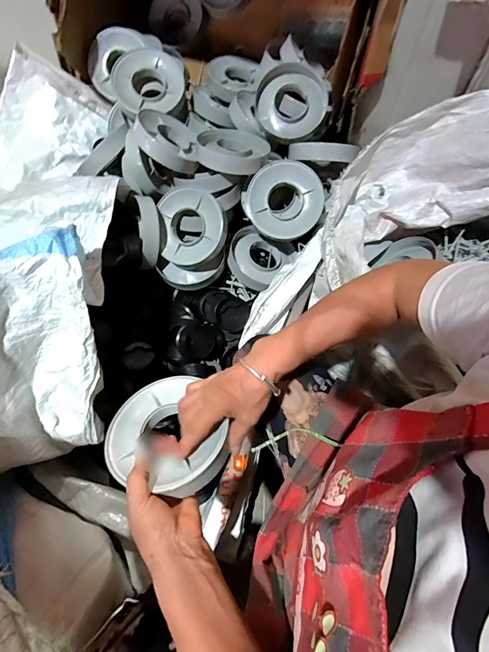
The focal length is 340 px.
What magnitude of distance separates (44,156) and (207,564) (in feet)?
3.25

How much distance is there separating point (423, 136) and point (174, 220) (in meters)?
0.51

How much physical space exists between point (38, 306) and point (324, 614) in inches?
19.19

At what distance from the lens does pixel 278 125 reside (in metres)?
0.80

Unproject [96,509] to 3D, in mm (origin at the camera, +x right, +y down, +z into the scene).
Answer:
(-241, 298, 545)

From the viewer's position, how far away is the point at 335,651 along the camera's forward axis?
0.22 m

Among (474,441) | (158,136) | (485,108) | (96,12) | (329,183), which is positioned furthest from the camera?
(96,12)

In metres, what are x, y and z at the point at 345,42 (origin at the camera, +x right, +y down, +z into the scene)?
(0.197, -0.553, 0.655)

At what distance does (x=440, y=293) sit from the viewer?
0.32 metres

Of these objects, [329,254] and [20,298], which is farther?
[329,254]

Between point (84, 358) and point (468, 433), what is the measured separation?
0.47m

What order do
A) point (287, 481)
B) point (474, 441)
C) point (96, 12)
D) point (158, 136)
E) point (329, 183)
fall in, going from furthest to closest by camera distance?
point (96, 12)
point (329, 183)
point (158, 136)
point (287, 481)
point (474, 441)

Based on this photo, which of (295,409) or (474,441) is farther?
(295,409)

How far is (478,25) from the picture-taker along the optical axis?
2.041ft

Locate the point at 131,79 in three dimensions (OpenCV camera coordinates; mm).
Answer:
(-258, -564, 766)

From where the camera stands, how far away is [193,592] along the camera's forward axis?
1.014ft

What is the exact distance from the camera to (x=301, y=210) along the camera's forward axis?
2.320 ft

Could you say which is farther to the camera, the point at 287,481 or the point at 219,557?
the point at 219,557

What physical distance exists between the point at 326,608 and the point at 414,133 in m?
0.73

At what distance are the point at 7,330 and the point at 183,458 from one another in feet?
1.00

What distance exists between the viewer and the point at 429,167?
627 millimetres

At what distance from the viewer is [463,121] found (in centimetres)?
58.9

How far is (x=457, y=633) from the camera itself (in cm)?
16.7
